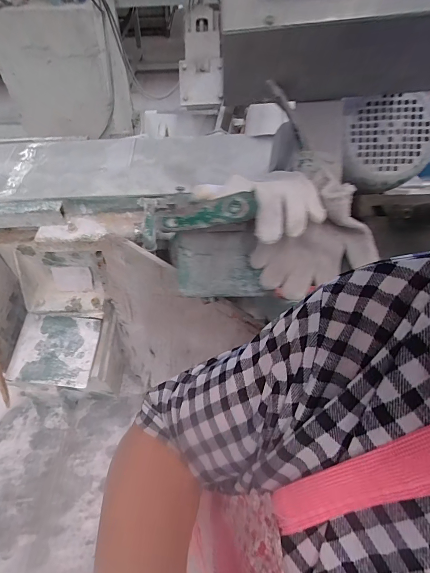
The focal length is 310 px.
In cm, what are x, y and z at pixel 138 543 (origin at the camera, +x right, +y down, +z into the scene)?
(-4.6, 15.1, 18.8)

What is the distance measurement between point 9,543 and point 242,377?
1.287m

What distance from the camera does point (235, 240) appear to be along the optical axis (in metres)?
0.407

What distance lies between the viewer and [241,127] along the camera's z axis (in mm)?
1066

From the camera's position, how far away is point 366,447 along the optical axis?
6.44 inches

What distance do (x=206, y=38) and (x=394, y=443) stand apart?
1346mm

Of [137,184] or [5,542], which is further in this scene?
[5,542]

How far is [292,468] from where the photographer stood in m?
0.186

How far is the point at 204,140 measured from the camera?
1.017 metres

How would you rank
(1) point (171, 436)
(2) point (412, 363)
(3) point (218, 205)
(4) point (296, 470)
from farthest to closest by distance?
(3) point (218, 205)
(1) point (171, 436)
(4) point (296, 470)
(2) point (412, 363)

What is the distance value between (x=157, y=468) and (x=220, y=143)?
98.8cm

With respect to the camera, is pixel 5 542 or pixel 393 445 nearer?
pixel 393 445

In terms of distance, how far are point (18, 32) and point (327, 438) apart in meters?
2.027

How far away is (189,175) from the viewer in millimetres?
882

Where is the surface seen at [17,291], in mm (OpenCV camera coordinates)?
(-710, 17, 1069)

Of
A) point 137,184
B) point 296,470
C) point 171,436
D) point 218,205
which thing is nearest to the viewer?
point 296,470

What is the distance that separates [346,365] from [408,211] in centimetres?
30.4

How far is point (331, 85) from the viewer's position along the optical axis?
356 mm

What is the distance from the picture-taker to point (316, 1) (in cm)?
26.5

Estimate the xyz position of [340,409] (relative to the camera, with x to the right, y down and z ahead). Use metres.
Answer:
(0.061, 0.060, 0.165)

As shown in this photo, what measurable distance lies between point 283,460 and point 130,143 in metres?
1.049

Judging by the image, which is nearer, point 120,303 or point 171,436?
point 171,436

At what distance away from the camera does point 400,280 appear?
0.170m
